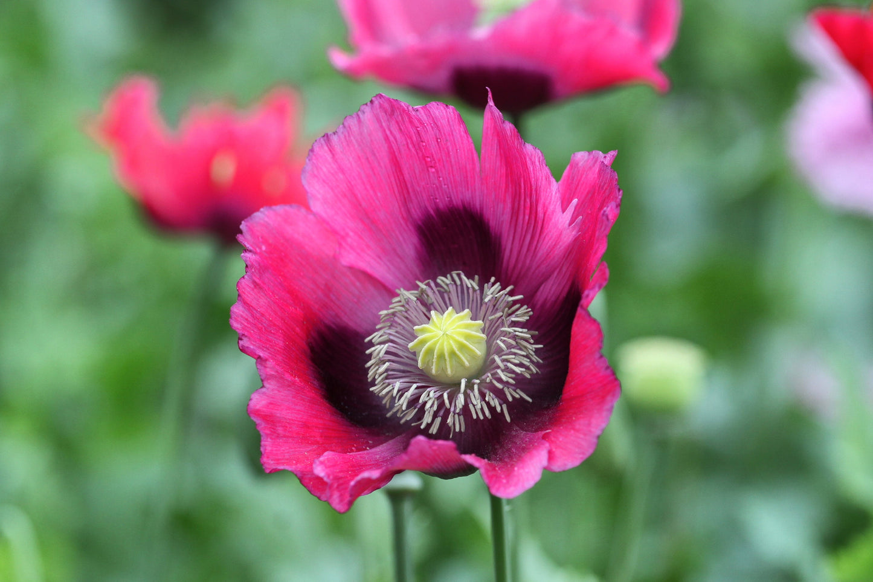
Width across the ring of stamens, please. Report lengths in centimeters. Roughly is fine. 4
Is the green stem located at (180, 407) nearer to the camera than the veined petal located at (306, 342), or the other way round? veined petal
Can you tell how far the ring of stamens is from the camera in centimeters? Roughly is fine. 35
